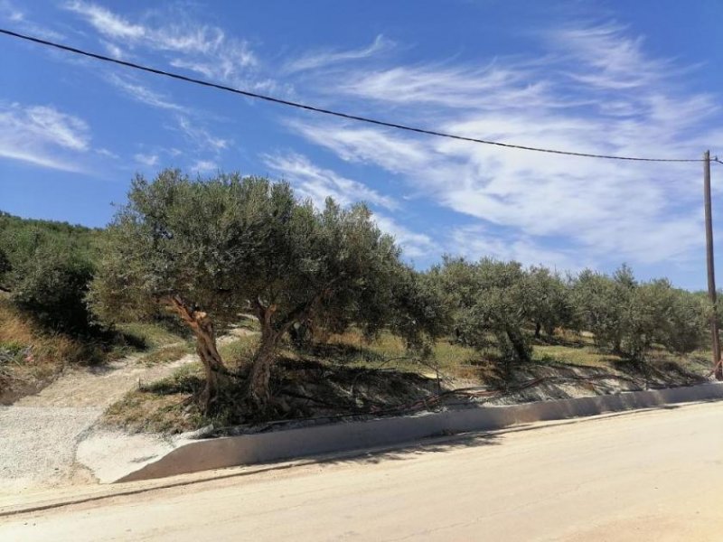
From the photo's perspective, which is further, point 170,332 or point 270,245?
point 170,332

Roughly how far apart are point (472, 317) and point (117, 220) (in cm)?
1331

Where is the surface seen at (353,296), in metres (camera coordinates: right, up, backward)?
(-0.19, -0.64, -14.24)

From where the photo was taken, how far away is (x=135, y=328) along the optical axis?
71.3ft

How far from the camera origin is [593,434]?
15086 mm

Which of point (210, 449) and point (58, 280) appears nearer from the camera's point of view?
point (210, 449)

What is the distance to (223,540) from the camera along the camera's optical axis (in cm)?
662

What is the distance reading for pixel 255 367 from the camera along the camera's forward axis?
14.0 meters

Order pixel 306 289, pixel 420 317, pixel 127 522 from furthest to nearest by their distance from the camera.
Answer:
1. pixel 420 317
2. pixel 306 289
3. pixel 127 522

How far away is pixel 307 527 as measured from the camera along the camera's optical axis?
711 centimetres

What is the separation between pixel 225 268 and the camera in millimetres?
11703

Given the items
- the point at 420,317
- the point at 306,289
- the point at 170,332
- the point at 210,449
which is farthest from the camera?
the point at 170,332

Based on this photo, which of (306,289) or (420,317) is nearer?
(306,289)

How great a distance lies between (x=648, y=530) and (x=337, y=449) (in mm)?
7708

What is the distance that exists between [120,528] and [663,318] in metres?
24.8

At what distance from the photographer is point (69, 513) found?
823 cm

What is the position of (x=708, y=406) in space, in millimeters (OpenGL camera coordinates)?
(13157, -5163, -21828)

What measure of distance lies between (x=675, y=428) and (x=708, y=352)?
29835 millimetres

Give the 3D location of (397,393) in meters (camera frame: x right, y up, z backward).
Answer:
(1.10, -3.78, -17.75)

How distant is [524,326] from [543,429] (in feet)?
29.6

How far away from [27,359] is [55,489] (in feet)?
23.2

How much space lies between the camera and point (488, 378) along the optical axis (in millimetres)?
21141

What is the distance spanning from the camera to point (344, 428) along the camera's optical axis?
540 inches
